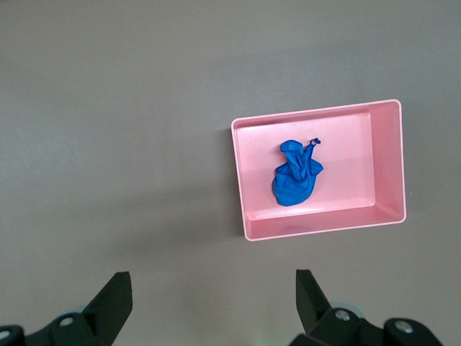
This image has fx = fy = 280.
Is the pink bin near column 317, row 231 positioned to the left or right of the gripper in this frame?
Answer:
right
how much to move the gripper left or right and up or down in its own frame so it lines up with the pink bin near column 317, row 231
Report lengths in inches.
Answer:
right 7.2 in and down 3.9 in
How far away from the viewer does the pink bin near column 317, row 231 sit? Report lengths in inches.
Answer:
21.8 in
